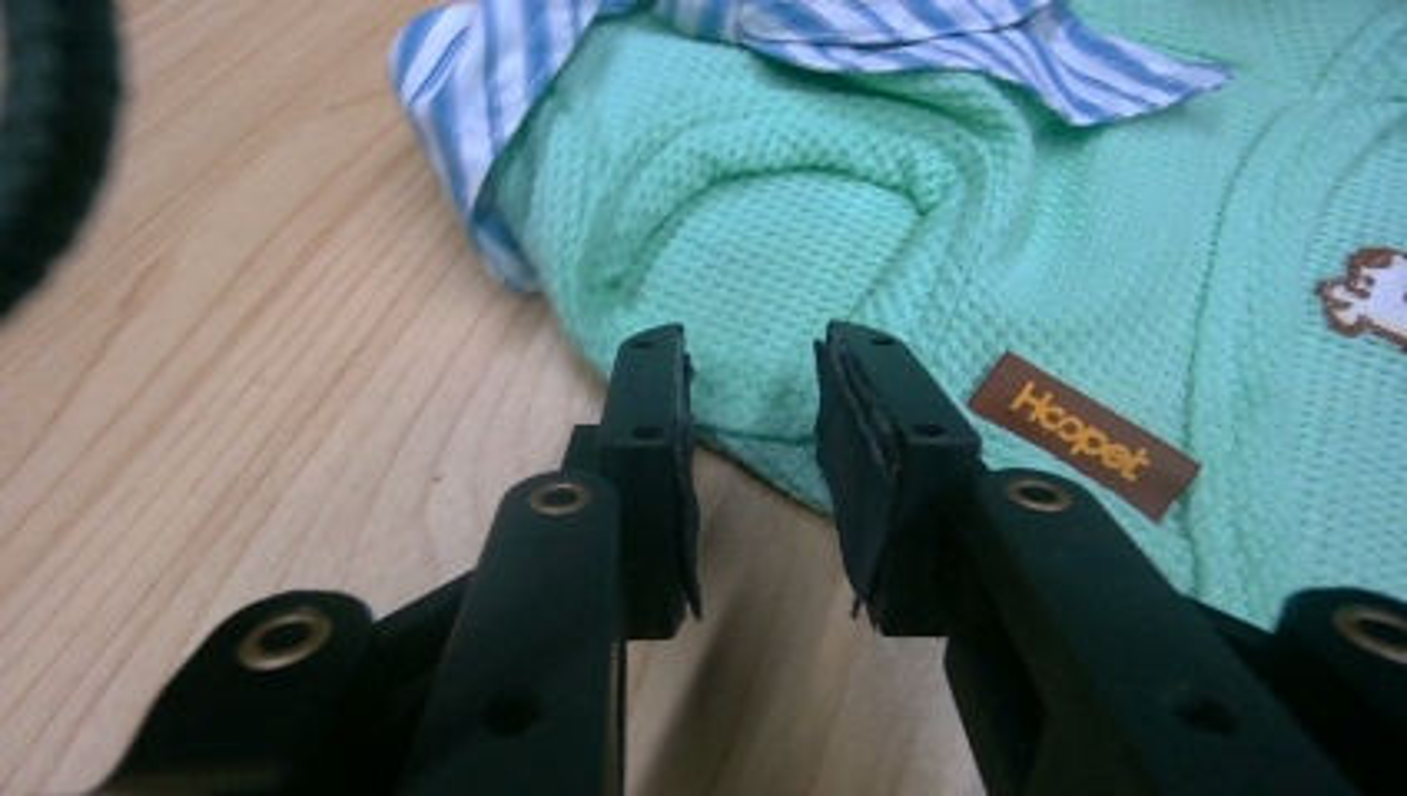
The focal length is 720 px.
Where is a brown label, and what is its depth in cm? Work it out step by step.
Pixel: (1083, 436)
Opposite edges: (988, 378), (1179, 492)
Size in the image = sqrt((1179 - 988)**2 + (492 - 378)**2) = 222 px
True size ~ 3.1 cm
Distance = focal length * true size / size in the image = 720 * 3.1 / 222 = 10.1 cm
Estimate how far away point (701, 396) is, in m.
0.107
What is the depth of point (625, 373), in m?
0.087
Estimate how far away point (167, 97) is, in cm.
14.6
